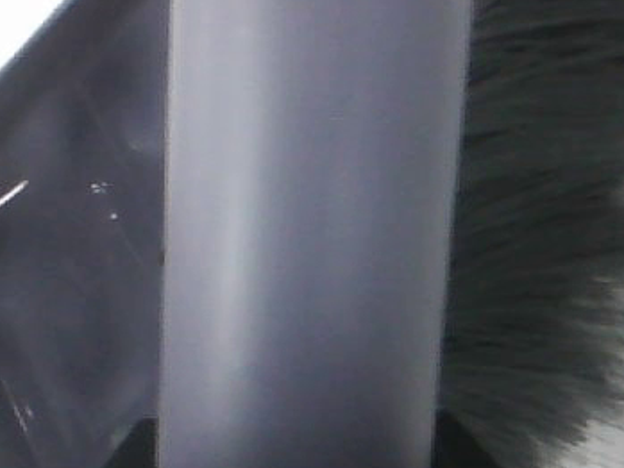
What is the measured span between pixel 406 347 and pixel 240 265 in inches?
0.74

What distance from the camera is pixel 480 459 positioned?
0.341 ft

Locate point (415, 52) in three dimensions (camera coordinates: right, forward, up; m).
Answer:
(0.010, 0.087, 0.018)

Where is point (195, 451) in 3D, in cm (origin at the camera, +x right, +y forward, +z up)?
(-1.2, 9.1, -2.2)

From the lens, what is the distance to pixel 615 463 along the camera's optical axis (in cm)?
16.5

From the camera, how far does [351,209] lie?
0.09 m

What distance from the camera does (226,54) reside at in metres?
0.09

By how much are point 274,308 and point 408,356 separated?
15 millimetres

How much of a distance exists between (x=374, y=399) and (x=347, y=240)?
0.02 metres

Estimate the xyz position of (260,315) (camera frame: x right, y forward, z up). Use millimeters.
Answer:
(-5, 88, -8)

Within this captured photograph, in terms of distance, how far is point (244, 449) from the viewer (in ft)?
0.29

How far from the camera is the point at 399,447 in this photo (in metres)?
0.09

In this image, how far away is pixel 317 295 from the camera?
87 millimetres

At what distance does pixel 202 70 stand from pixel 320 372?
0.03 meters

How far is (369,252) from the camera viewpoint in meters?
0.09

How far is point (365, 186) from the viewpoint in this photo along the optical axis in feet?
0.28
